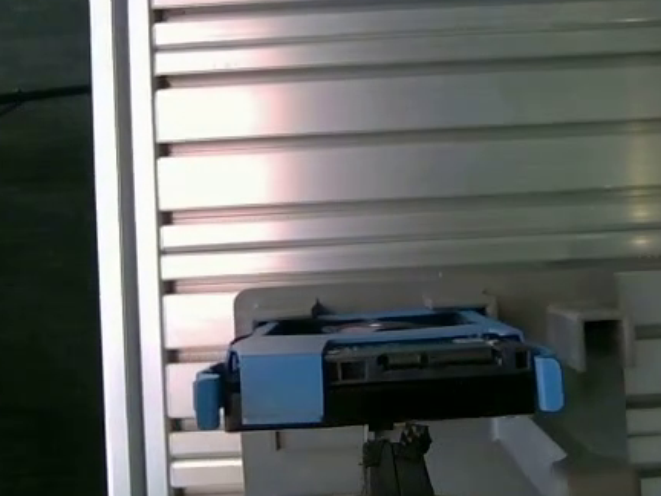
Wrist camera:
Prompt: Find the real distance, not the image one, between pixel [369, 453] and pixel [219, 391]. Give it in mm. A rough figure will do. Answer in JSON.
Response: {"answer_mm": 58}

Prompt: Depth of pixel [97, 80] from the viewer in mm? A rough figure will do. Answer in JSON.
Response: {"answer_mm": 356}

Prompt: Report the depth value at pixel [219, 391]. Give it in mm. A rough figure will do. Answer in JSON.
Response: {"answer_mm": 191}

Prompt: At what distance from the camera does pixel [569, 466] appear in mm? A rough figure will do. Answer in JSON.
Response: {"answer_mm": 208}

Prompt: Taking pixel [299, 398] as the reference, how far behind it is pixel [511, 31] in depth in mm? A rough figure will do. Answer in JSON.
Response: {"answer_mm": 152}

